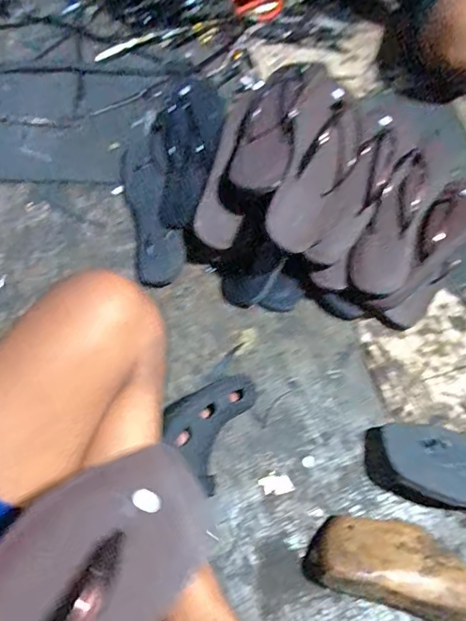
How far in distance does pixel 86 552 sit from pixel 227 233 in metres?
0.459

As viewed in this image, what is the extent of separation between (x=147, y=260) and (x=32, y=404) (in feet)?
1.178

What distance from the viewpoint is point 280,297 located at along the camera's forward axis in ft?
2.213

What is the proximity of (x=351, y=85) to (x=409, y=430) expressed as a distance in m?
0.658

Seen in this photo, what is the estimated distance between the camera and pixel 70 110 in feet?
2.734

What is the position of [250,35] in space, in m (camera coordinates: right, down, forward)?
(0.034, -0.533, 0.965)

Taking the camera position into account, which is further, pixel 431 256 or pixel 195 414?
pixel 431 256

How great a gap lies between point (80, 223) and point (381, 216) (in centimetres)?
43.6

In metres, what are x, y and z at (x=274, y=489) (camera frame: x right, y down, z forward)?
(0.049, 0.215, 0.566)

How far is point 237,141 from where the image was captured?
65.6cm

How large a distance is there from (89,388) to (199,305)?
1.023 ft

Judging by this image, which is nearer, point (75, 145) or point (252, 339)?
point (252, 339)

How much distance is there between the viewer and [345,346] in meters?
0.663

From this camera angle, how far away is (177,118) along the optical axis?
0.746 m

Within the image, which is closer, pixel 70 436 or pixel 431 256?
pixel 70 436

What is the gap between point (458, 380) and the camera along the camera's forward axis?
25.39 inches

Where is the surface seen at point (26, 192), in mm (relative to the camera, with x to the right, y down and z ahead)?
(-325, -185, 751)

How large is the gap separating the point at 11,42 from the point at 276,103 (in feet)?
1.998

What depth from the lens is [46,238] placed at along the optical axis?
28.00 inches

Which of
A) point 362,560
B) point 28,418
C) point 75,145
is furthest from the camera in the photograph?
point 75,145

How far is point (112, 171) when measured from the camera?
777mm

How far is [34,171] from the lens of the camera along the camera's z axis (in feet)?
2.536

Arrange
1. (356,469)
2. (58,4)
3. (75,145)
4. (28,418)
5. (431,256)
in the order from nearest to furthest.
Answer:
1. (28,418)
2. (356,469)
3. (431,256)
4. (75,145)
5. (58,4)
